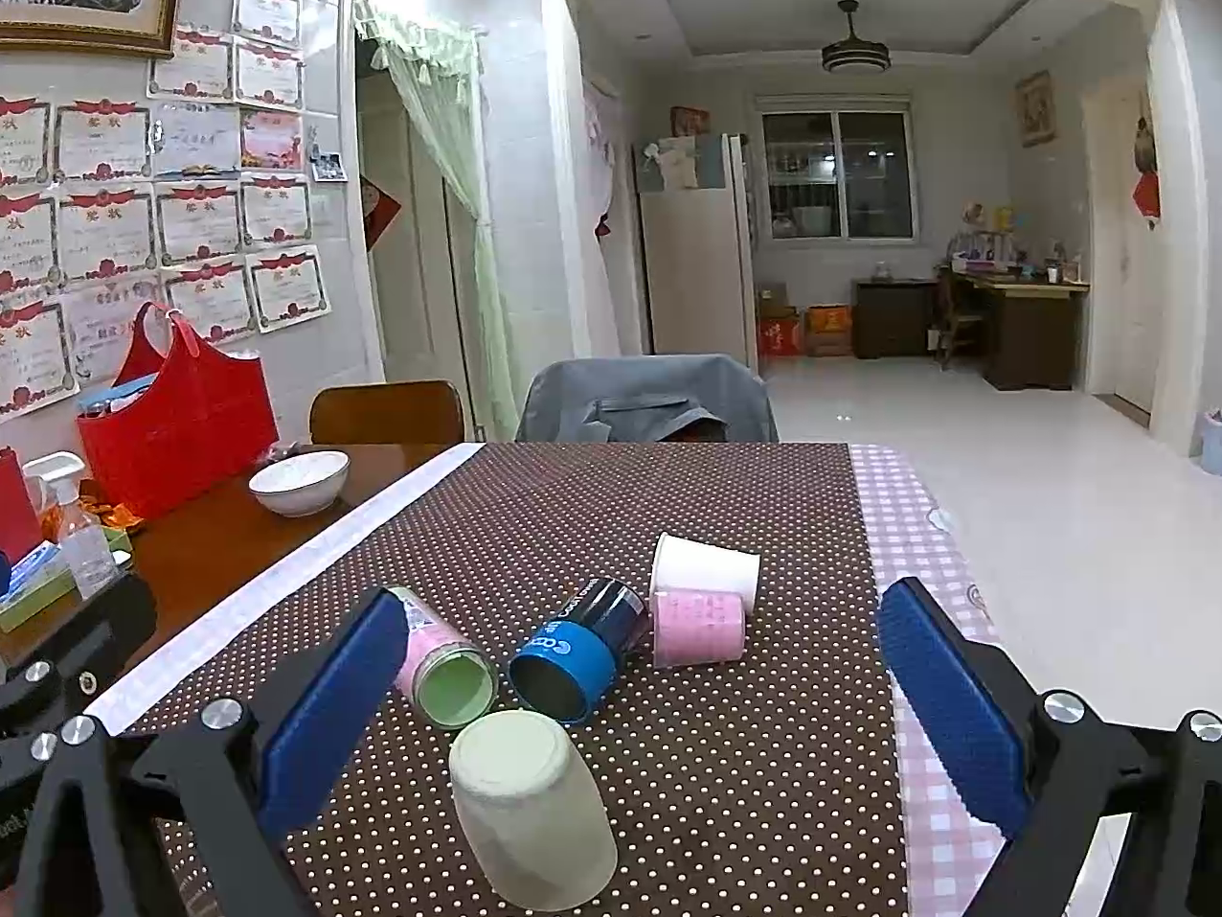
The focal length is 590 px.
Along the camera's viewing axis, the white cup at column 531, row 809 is 0.213 m out.
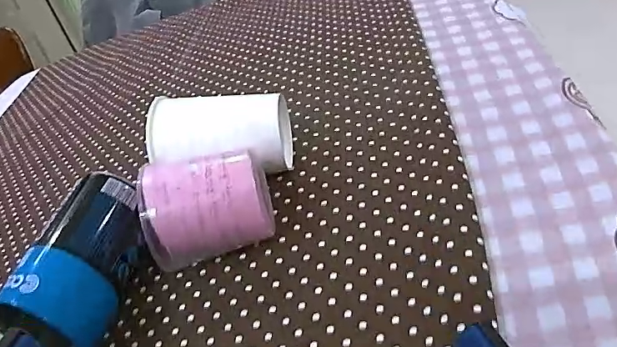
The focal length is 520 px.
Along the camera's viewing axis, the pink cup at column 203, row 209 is 0.278 m out.
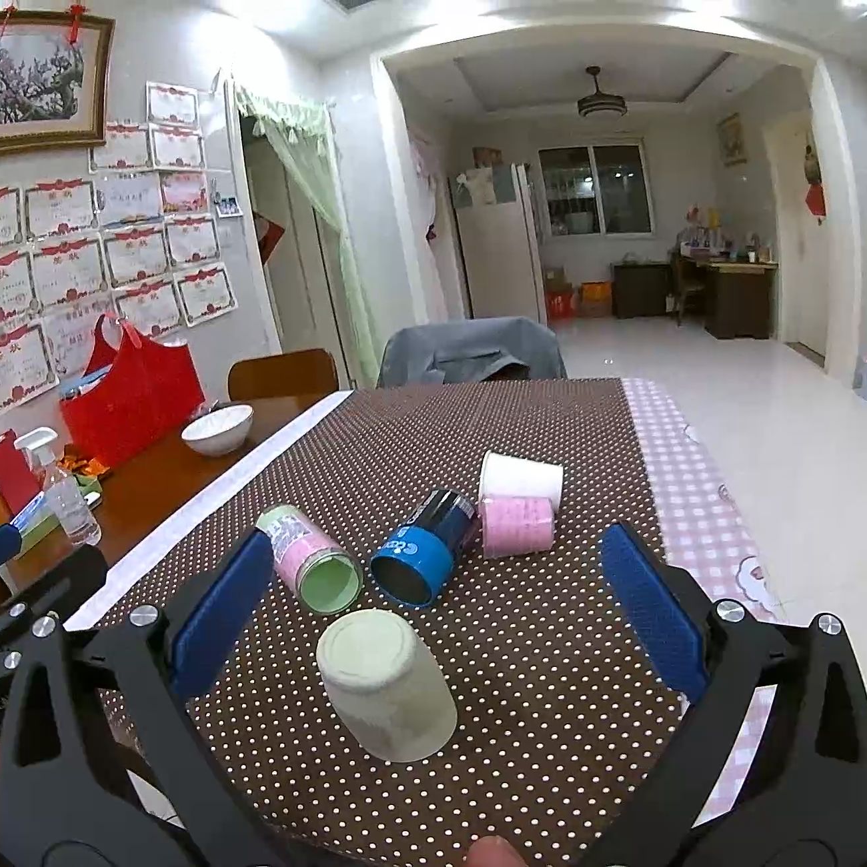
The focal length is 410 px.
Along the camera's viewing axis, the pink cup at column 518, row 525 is 0.362 m out.
